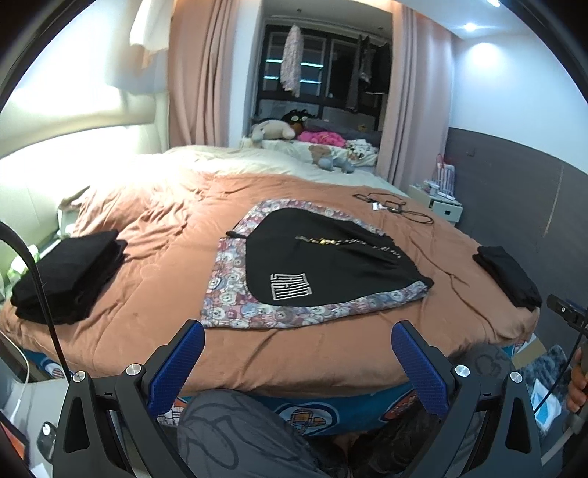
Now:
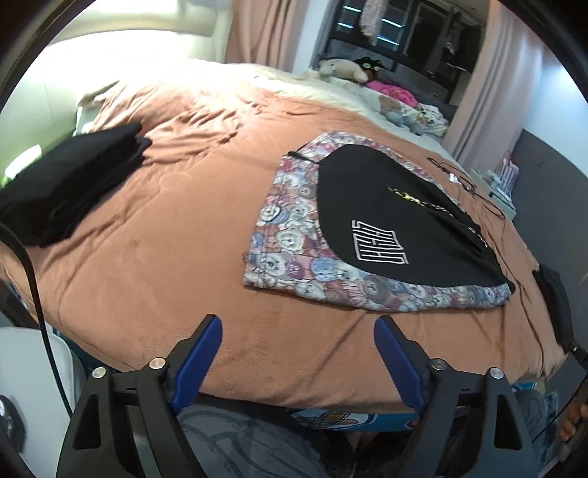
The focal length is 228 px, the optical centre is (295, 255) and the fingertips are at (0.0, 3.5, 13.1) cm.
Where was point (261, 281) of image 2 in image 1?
[210, 323]
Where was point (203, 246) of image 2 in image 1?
[176, 310]
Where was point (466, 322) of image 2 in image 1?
[372, 321]
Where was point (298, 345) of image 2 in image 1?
[234, 353]
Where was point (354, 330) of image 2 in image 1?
[269, 340]
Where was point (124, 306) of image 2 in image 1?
[137, 349]
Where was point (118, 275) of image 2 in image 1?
[129, 334]
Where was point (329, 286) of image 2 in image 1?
[252, 319]
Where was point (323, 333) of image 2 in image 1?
[249, 345]
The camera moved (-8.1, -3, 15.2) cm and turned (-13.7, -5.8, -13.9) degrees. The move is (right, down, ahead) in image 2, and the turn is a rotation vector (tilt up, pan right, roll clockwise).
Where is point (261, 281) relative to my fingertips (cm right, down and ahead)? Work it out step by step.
In image 1: (210, 323)
Lens distortion: too large to triangulate
Depth ~ 21.4 cm
Right of the camera = (x - centre x) * depth / focal length = (261 - 295) * 21.4 / 228 = -3.2 cm
Down from the camera = (y - centre y) * depth / focal length = (281 - 255) * 21.4 / 228 = 2.4 cm
From the fingertips = (right, down, depth) - fingertips = (-3.2, 2.4, 21.4) - (0.0, 3.5, 13.1) = (-3.2, -1.1, 8.3) cm
Between the fingers? no
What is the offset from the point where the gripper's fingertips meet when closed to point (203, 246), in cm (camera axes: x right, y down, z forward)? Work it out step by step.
In image 1: (176, 310)
Lens distortion: too large to triangulate
Depth ~ 23.7 cm
Right of the camera ~ -10.1 cm
Down from the camera ~ -1.1 cm
From the fingertips = (right, down, depth) - fingertips = (-10.1, -1.1, 23.7) - (0.0, 3.5, 13.1) = (-10.1, -4.6, 10.6) cm
Between the fingers? no
